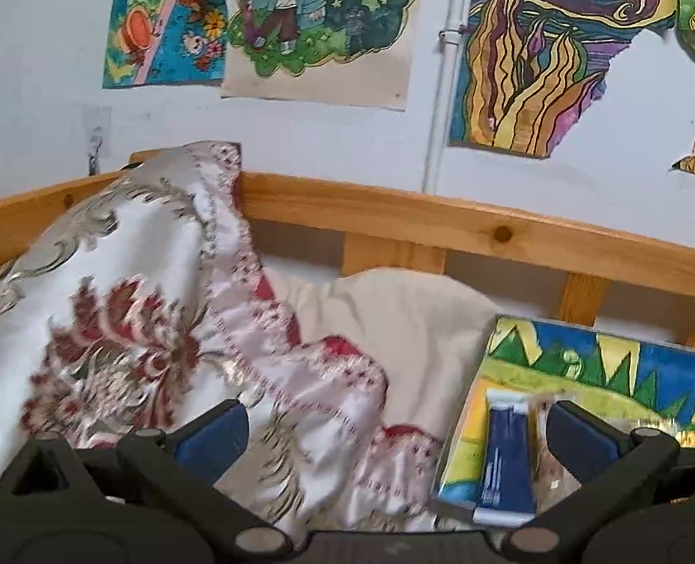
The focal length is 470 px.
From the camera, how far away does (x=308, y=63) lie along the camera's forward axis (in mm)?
553

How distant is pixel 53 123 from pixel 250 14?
0.444 meters

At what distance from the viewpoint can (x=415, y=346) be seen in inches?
18.36

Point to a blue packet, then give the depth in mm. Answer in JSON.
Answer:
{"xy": [506, 459], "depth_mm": 349}

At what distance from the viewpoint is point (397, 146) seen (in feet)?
1.832

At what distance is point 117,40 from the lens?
0.621m

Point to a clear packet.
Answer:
(550, 475)

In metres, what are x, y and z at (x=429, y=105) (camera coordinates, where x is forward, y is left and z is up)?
(0.530, -0.095, 0.214)

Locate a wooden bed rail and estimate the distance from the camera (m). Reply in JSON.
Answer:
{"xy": [521, 239], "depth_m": 0.484}

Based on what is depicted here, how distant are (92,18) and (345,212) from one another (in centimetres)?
58.8

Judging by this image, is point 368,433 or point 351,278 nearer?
point 368,433

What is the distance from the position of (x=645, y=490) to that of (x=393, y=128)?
537 millimetres

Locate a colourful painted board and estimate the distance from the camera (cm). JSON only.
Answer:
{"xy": [616, 377], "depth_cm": 43.6}

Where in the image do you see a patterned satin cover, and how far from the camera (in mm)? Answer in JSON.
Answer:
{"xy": [130, 308], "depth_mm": 334}

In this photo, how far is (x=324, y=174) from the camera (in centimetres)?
59.5

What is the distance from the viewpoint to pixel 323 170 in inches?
23.34

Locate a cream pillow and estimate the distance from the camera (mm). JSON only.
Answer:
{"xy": [408, 314], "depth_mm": 482}

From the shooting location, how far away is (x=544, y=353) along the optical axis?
47.6 cm

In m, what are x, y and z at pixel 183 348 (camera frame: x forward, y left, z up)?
(0.360, 0.134, -0.052)

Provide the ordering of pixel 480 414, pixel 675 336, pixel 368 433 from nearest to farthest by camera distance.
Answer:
pixel 368 433 → pixel 480 414 → pixel 675 336

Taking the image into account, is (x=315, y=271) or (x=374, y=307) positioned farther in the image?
(x=315, y=271)

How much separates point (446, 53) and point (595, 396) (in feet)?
1.392

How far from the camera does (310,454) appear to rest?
324 millimetres
